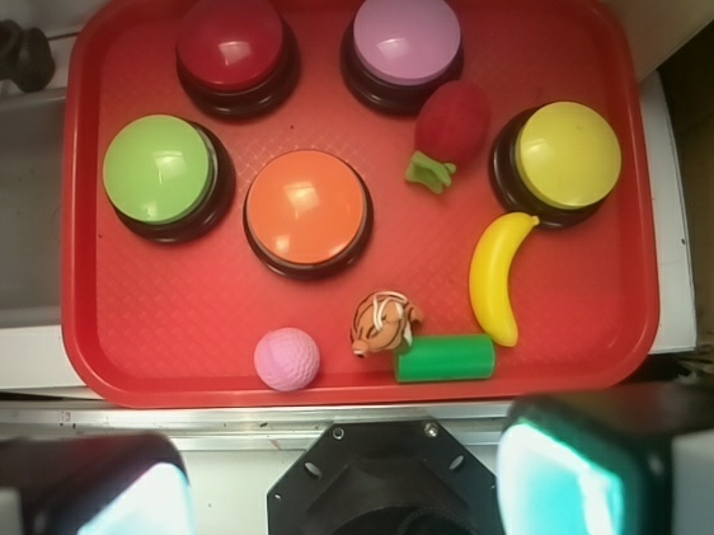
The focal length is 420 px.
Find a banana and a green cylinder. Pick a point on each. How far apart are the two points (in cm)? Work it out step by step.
Banana: at (496, 273), depth ≈ 27.0 cm
Green cylinder: at (445, 356), depth ≈ 26.5 cm
Difference across the image ≈ 6.3 cm
Depth difference = 27.0 - 26.5 = 0.5 cm
Distance = √(difference across the image² + depth difference²) = √(6.3² + 0.5²) = 6.3 cm
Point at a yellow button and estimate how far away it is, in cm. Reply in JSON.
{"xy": [567, 155], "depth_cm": 25.6}
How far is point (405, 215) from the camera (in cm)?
29.2
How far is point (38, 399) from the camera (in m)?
0.308
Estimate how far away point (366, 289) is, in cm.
29.1
